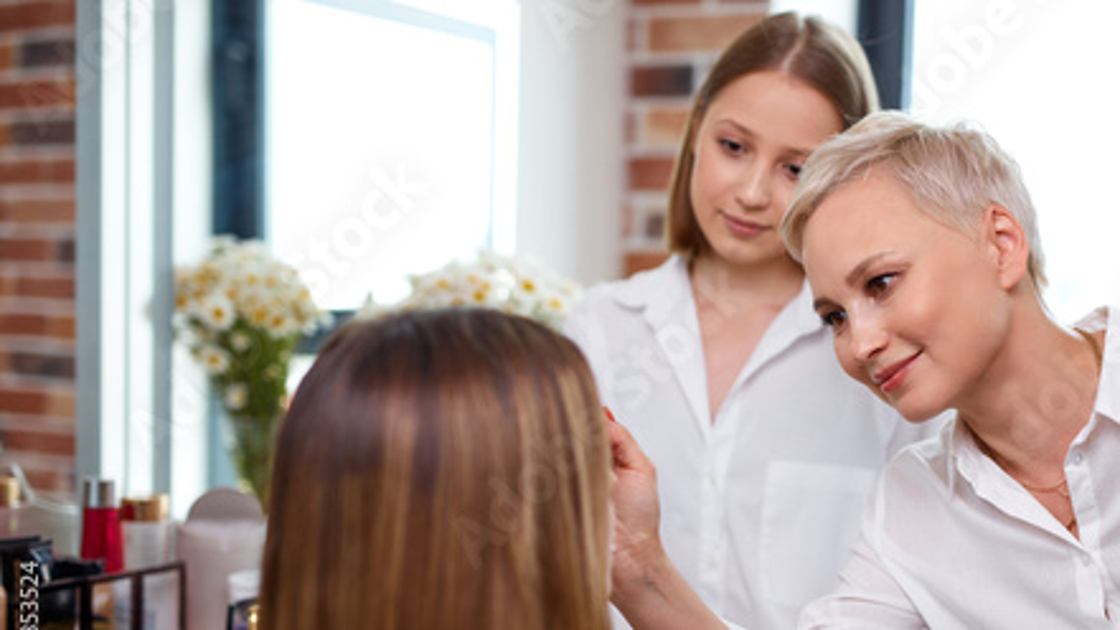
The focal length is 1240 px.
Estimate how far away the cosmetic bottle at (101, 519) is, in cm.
170.3
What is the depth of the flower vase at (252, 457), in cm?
225.4
